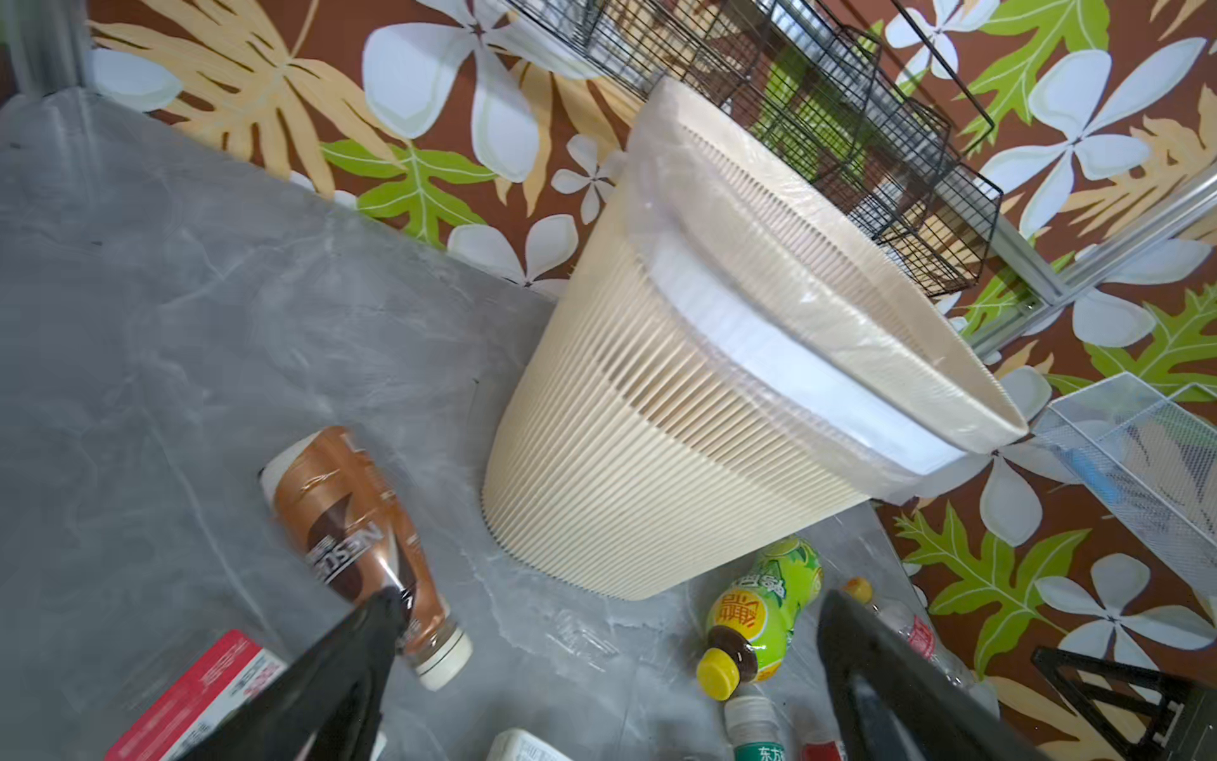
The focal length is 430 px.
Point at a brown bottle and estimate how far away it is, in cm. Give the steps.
Position in the image: (336, 505)
Opposite edges: (294, 445), (451, 677)
Size in pixels = sqrt((451 - 294)**2 + (677 - 445)**2) = 280 px
Real size ~ 16.0 cm
Distance from the camera = focal length * real size / size in pixels = 430 * 16.0 / 280 = 24.6 cm
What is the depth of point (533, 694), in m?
0.30
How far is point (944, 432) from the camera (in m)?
0.19
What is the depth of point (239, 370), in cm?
32.0
